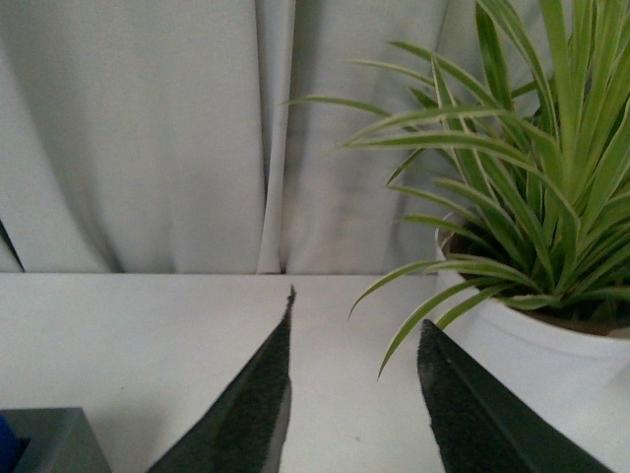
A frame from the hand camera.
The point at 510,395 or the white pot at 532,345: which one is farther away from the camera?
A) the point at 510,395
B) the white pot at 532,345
B
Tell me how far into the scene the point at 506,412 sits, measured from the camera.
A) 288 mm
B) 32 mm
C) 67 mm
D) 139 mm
C
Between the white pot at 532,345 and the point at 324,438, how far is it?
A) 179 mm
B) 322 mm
A
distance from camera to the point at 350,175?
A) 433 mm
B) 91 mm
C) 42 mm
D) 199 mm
A
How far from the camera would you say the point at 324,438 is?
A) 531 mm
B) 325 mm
B
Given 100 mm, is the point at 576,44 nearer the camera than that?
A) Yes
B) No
B
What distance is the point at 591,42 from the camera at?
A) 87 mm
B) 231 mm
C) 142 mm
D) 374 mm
B
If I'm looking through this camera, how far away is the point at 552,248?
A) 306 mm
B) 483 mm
A
